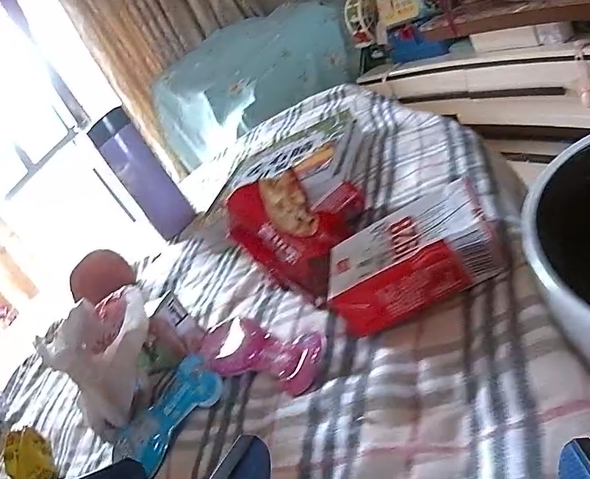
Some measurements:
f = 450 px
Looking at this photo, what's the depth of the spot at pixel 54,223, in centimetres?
Around 344.9 centimetres
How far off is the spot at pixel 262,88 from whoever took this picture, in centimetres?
Around 175.7 centimetres
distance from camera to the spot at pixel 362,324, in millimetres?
Around 227 millimetres
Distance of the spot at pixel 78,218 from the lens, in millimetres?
Around 3534 millimetres
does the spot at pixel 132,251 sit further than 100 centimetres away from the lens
No
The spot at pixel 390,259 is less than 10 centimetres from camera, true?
No
